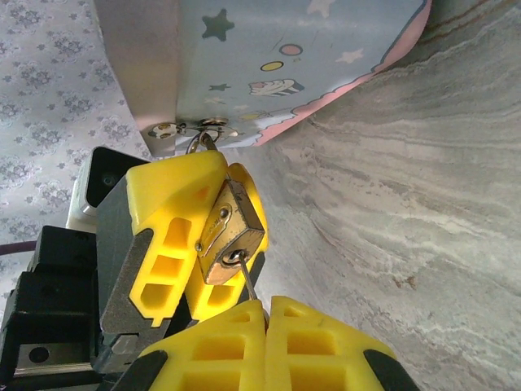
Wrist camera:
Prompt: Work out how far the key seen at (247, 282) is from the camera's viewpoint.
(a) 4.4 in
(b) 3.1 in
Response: a

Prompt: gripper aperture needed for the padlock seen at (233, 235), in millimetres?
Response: 21 mm

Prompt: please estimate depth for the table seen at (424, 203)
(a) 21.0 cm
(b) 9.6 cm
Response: b

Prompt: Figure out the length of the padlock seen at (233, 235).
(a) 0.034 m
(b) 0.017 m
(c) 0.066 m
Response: a

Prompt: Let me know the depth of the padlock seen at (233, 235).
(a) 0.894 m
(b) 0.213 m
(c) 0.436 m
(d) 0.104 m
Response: d

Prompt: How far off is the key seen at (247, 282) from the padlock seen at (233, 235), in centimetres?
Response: 1.9 cm

